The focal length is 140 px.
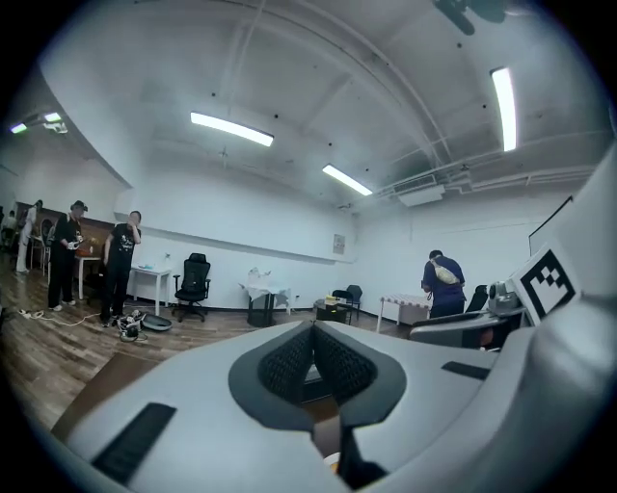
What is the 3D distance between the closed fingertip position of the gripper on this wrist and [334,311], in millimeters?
2697

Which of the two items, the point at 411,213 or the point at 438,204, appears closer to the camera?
the point at 438,204

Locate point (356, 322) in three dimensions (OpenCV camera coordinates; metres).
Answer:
(1.145, 1.935, 3.423)

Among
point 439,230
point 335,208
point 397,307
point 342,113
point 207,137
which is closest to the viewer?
point 342,113

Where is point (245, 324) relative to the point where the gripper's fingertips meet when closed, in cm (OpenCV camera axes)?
(-128.3, 145.3, 236.6)

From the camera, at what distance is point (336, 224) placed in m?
4.76

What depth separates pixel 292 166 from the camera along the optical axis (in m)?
3.40

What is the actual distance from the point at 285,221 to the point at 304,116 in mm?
2472

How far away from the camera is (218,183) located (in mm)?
2985

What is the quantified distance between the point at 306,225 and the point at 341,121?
2717 millimetres

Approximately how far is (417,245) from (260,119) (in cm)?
449.3

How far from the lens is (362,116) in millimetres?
1919

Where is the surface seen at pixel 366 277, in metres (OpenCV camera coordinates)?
(1.751, 0.981, 4.416)

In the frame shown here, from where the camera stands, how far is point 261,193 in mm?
3541

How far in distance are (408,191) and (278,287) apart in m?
3.54

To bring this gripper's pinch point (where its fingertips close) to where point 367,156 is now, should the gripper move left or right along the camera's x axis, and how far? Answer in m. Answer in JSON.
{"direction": "right", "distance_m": 1.247}

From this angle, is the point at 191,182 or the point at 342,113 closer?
the point at 342,113

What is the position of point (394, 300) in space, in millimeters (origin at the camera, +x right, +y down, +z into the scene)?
(1622, 1056, 2533)

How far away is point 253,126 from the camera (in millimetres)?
2246

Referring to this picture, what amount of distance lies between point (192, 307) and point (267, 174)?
354.7cm

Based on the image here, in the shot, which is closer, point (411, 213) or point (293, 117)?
point (293, 117)

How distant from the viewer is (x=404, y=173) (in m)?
3.12

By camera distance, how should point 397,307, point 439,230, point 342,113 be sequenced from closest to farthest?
point 342,113 → point 439,230 → point 397,307

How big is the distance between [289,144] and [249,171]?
1324 mm

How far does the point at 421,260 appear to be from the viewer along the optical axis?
10.294ft

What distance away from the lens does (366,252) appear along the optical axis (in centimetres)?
460.0

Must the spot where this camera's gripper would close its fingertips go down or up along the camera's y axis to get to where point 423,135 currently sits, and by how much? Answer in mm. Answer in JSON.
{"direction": "up", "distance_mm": 2040}
